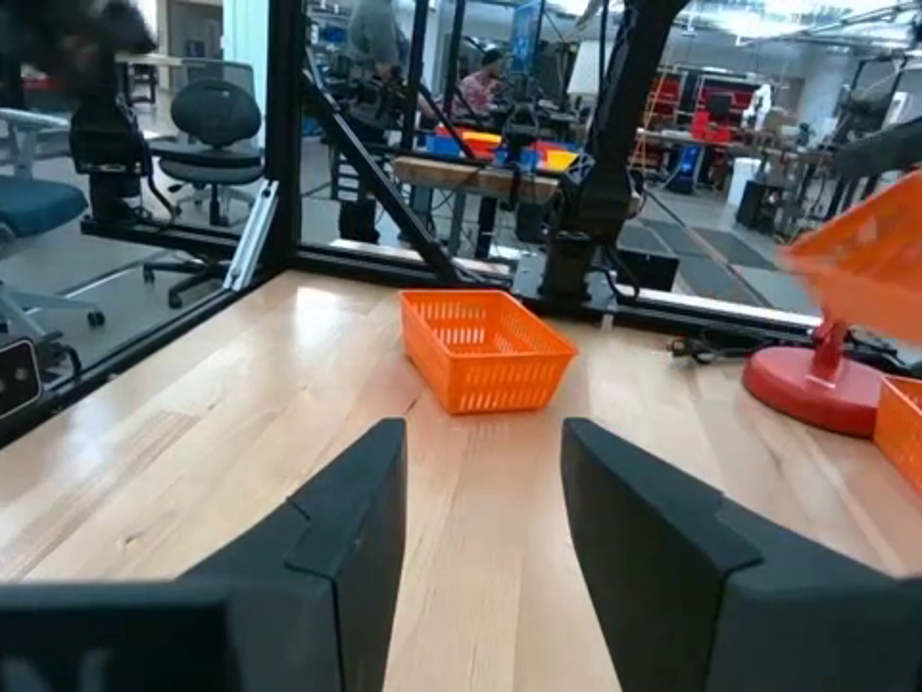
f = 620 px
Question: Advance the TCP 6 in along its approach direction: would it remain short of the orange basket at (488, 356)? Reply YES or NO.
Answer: YES.

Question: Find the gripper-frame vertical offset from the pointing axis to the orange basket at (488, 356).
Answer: 4.7 in down.

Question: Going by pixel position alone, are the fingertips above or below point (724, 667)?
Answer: Above.

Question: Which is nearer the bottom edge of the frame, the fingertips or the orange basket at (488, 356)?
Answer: The fingertips.

